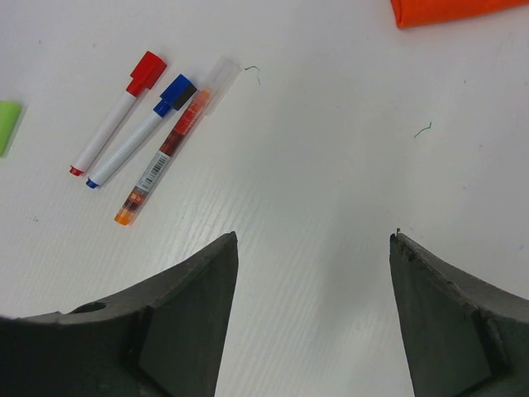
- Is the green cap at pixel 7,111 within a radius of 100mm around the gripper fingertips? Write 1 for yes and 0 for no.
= 0
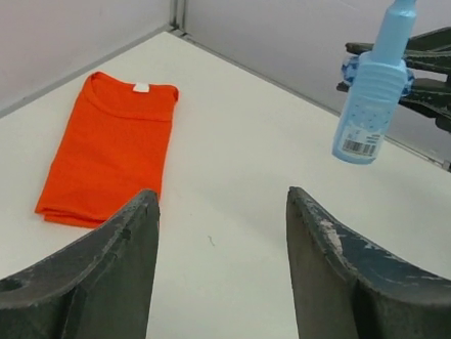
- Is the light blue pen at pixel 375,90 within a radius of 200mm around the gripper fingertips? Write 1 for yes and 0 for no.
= 1
